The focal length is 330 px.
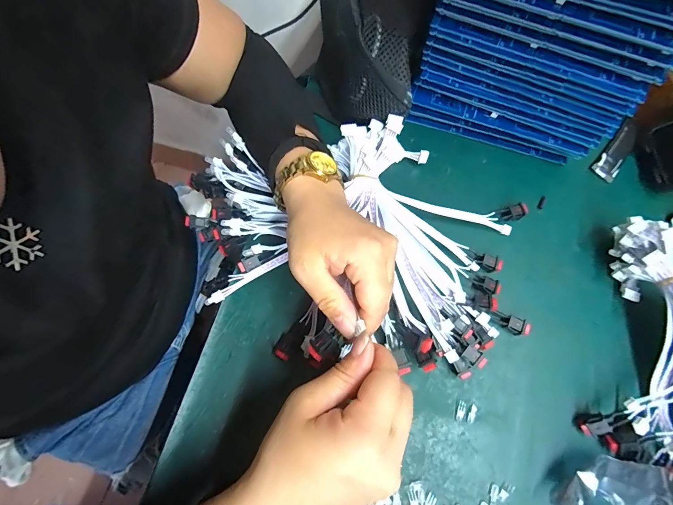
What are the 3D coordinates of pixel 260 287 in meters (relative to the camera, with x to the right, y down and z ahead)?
(-0.070, 0.032, 0.304)

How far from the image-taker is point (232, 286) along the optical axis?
0.299 metres

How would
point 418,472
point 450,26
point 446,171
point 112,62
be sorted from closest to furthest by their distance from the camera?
point 112,62, point 418,472, point 450,26, point 446,171

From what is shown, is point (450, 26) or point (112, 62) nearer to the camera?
point (112, 62)

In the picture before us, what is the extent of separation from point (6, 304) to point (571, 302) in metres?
0.419

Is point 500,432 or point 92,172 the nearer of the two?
point 92,172

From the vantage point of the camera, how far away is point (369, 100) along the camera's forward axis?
1.034 ft

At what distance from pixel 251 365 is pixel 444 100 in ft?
1.065

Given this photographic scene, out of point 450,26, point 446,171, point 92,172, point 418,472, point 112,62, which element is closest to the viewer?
point 92,172

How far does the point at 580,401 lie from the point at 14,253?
1.389 feet

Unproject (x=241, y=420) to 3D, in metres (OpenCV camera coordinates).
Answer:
(-0.078, 0.137, 0.272)

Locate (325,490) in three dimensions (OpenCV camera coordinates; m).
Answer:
(-0.006, 0.121, 0.170)

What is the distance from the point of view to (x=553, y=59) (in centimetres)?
28.3

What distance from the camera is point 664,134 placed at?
0.361 metres

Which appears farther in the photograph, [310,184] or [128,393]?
[128,393]

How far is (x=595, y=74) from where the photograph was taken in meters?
0.281

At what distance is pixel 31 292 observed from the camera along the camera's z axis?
18.8 centimetres

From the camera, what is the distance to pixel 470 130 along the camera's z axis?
0.363 m

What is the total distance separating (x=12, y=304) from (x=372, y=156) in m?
0.273

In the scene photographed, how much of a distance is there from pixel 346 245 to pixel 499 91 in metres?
0.238

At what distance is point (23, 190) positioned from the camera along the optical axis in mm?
184

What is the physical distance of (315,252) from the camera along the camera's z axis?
0.221 metres

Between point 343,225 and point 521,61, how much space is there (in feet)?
0.750
